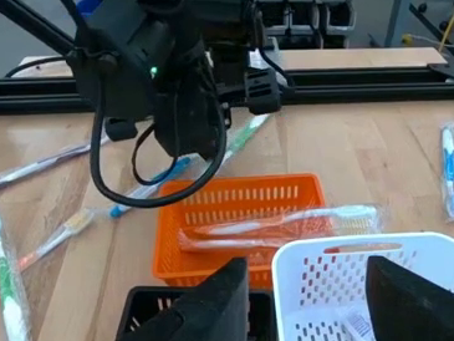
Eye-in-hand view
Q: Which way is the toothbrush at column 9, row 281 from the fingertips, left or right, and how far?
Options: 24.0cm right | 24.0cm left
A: 24.0cm left
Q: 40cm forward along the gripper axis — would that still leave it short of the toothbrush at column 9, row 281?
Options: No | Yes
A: No
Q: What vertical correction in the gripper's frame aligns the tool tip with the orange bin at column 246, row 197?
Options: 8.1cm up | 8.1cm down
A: 8.1cm down
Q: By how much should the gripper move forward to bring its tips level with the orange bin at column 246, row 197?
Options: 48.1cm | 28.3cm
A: 28.3cm
